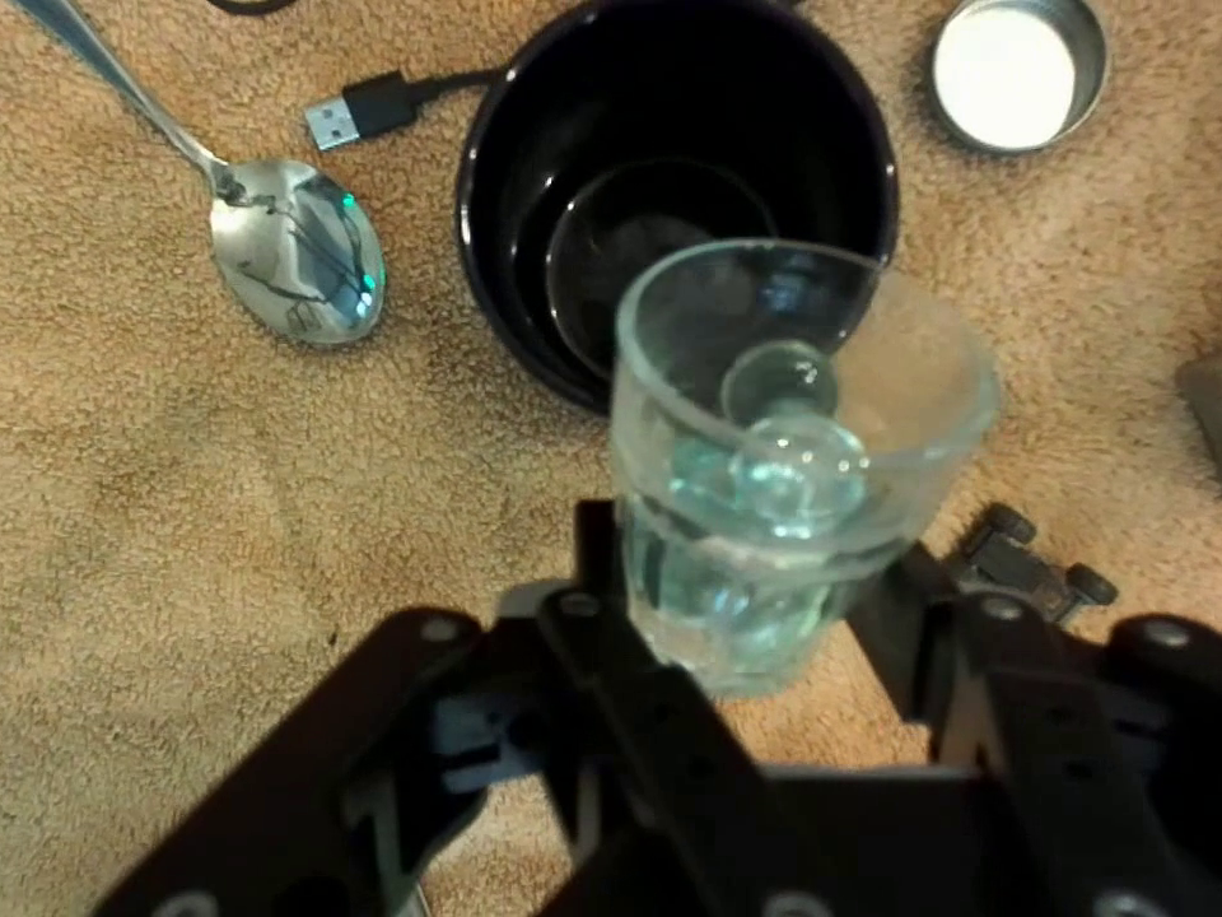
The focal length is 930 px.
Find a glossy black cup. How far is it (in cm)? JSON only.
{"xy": [681, 116], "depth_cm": 22.2}
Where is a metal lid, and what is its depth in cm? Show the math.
Position in the image: (1018, 77)
Edge pixels: (929, 77), (1104, 77)
Size in pixels = 1104 − 929 = 175 px
Real size ≈ 4.3 cm
Depth = focal length × real size ÷ size in pixels = 930 × 4.3 ÷ 175 = 22.9 cm
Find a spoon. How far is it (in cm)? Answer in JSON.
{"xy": [297, 255], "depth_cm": 25.0}
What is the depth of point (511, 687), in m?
0.117
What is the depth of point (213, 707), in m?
0.287
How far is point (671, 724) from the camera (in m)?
0.094
